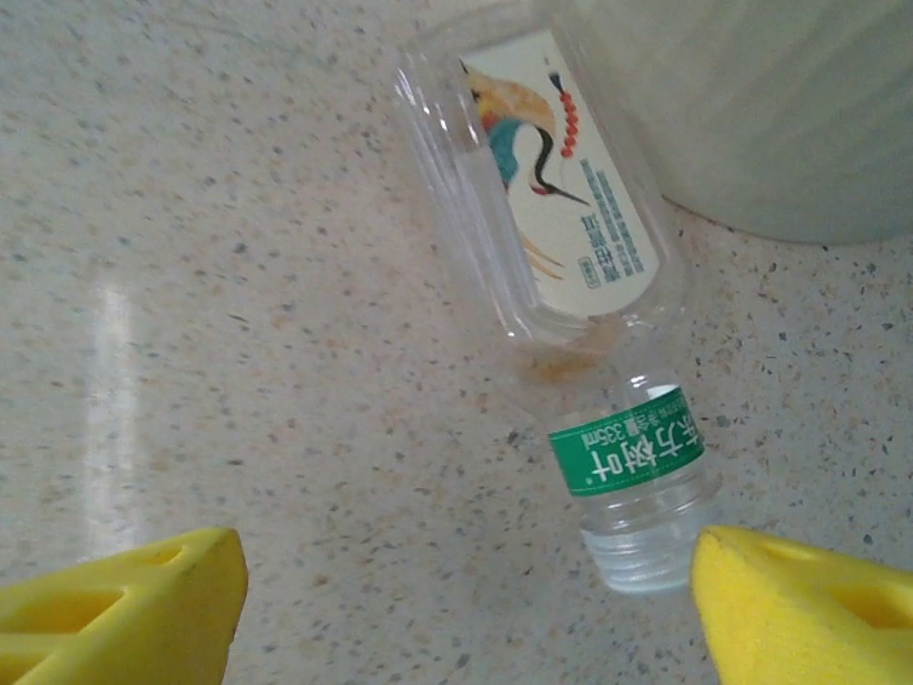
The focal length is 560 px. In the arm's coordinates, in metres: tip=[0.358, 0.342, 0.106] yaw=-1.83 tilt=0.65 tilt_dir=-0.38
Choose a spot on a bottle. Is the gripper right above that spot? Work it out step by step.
Bottle: at (568, 271)
Going straight down, the gripper lands at: (441, 504)
Error right in the image ~ 0.029 m
Error up in the image ~ 0.062 m
Image right, in the arm's axes = (cos(yaw), sin(yaw)) = (cos(-1.83), sin(-1.83)) = (-0.256, -0.967)
Image up, in the arm's axes = (-sin(yaw), cos(yaw)) = (0.967, -0.256)
Move = error right * image right + error up * image up = 0.029 * (-0.256, -0.967) + 0.062 * (0.967, -0.256) = (0.053, -0.044) m
New position = tip + move = (0.358, 0.342) + (0.053, -0.044) = (0.411, 0.298) m
Distance to move = sqrt(0.053**2 + (-0.044)**2) = 0.069 m
Lined up (within 0.02 m)? 0.069 >= 0.02, so no
